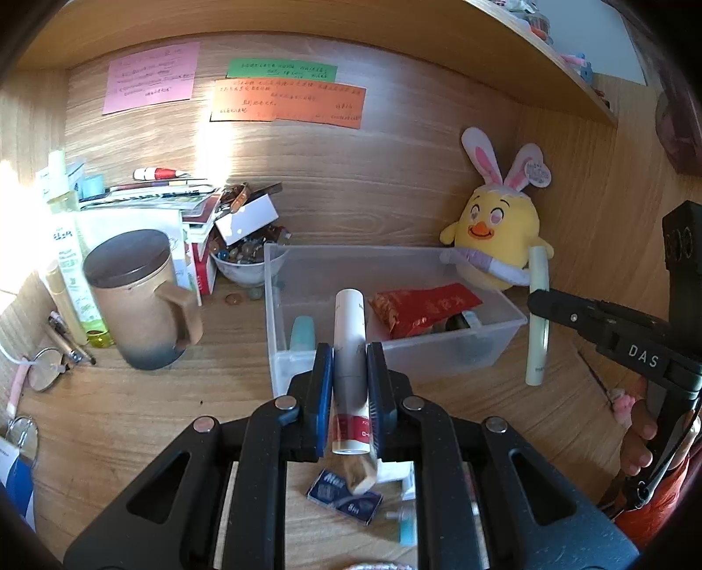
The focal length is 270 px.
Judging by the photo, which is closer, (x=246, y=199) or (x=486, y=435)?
(x=486, y=435)

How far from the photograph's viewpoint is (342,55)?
269 millimetres

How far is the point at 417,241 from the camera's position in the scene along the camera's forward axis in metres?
0.484

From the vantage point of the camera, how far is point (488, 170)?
0.390 metres

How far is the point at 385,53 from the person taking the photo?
279 millimetres

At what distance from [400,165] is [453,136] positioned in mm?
114

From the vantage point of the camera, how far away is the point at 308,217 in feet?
1.297

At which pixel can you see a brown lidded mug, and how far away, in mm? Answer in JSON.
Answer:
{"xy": [136, 303], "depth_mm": 162}

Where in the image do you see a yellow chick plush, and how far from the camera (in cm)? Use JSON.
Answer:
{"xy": [496, 237], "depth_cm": 35.9}

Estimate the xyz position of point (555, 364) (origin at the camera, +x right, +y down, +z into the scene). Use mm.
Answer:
(290, 114, 290)

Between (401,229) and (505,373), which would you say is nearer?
(505,373)

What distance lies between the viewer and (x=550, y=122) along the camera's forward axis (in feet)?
1.030

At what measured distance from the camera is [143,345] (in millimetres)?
181

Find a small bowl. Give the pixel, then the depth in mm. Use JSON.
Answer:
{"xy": [238, 267], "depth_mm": 294}

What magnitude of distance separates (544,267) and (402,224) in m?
0.316

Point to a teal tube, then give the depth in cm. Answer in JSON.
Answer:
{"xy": [302, 333], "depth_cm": 26.7}

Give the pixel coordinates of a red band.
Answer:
(352, 427)

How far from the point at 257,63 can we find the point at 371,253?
29.7 cm

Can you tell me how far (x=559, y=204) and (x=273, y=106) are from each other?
46.6 cm

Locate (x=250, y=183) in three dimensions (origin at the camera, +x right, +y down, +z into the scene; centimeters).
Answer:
(-14.0, -14.0, 34.0)

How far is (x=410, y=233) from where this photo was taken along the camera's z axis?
0.470 metres

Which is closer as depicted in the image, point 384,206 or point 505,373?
point 505,373

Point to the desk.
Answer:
[132, 416]
